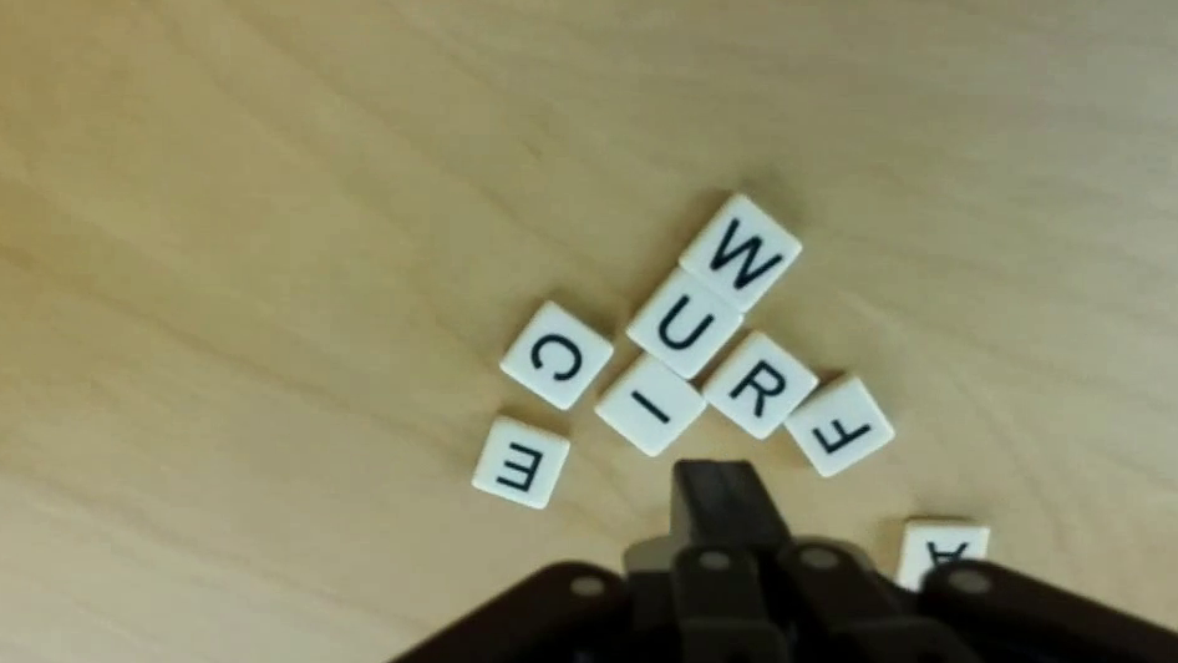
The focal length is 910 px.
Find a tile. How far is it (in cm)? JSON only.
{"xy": [557, 355], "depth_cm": 19.9}
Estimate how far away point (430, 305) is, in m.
0.199
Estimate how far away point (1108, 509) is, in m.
0.215
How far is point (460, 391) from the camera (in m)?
0.207
